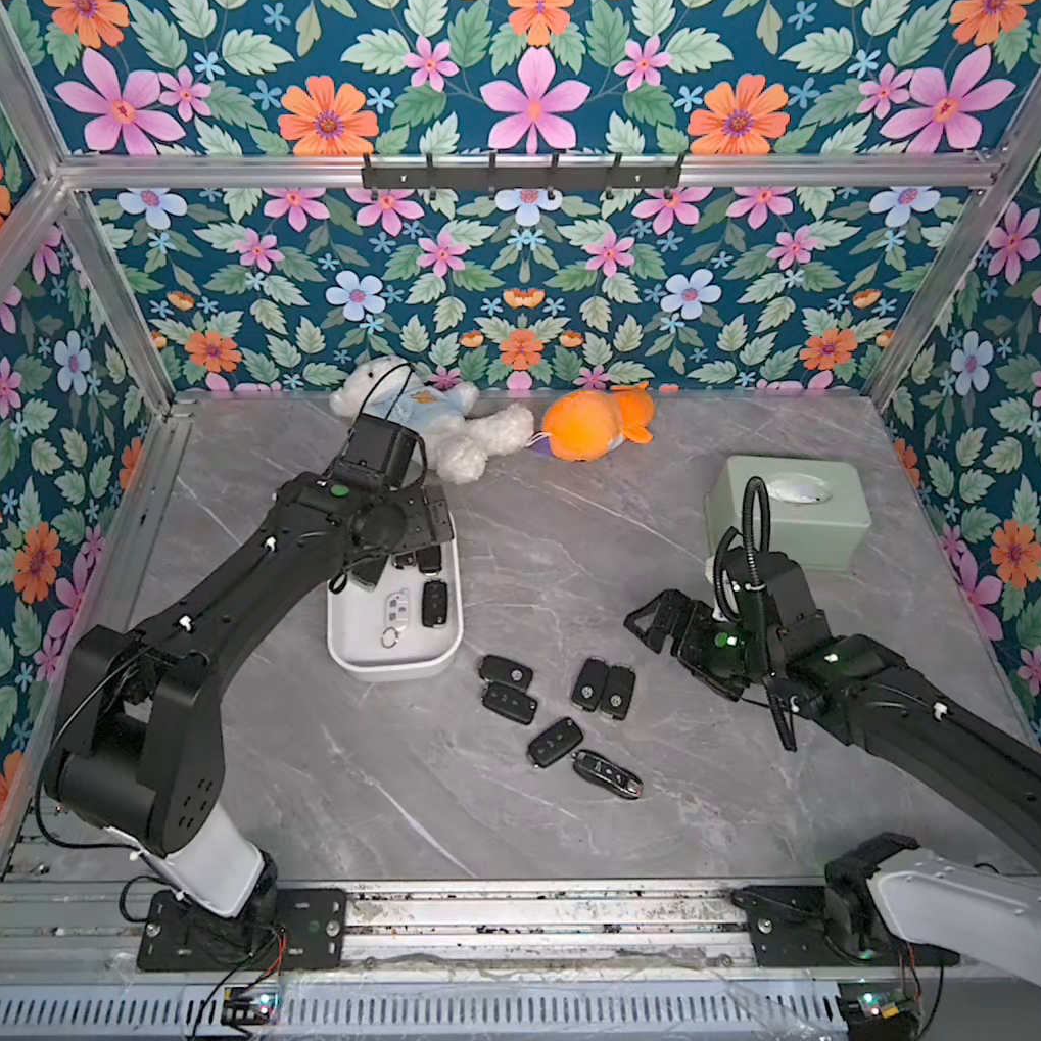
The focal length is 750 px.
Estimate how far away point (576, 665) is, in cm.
93.0
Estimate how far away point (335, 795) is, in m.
0.843
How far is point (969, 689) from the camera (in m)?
0.921
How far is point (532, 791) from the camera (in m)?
0.843
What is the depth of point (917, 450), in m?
1.163
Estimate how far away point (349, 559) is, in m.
0.645
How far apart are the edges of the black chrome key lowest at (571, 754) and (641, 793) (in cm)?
8.6
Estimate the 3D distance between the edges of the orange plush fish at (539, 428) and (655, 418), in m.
0.185
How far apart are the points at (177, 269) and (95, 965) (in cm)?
84.8
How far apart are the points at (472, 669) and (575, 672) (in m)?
0.128
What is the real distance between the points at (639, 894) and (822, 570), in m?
0.487
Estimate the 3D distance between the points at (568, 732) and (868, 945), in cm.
33.9
